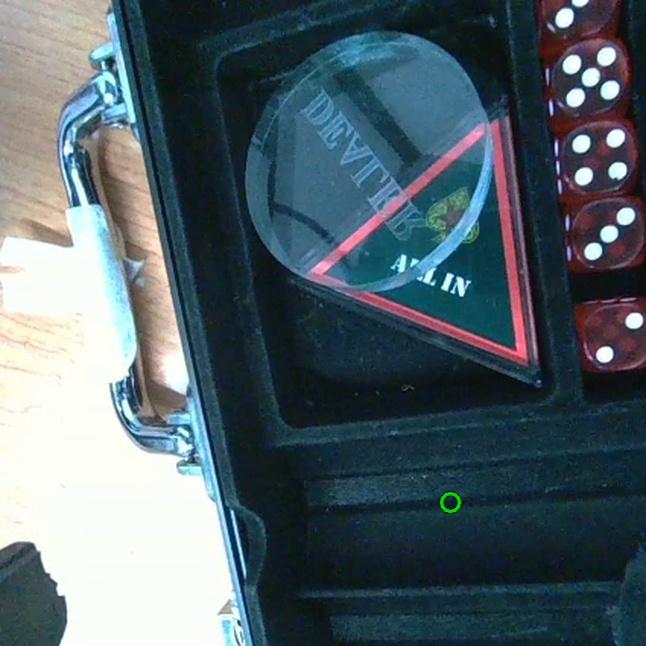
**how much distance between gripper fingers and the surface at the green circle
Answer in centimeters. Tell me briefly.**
Around 7.7cm to the surface at the green circle.

